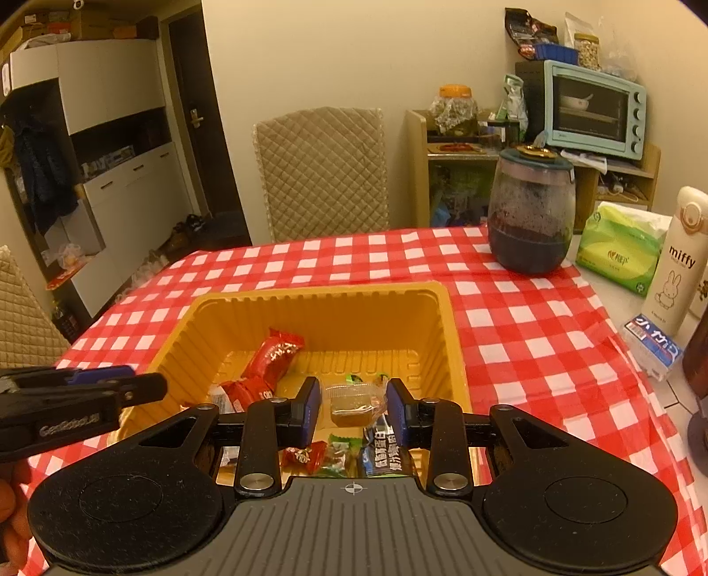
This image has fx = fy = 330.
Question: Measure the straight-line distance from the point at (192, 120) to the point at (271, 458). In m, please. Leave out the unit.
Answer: 3.326

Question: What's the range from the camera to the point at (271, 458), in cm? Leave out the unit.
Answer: 6.5

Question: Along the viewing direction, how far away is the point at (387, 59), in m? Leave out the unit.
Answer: 0.958

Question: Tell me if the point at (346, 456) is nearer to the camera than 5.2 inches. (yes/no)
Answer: No

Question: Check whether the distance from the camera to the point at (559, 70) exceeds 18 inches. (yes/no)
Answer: Yes

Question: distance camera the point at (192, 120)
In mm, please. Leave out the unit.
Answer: 2466

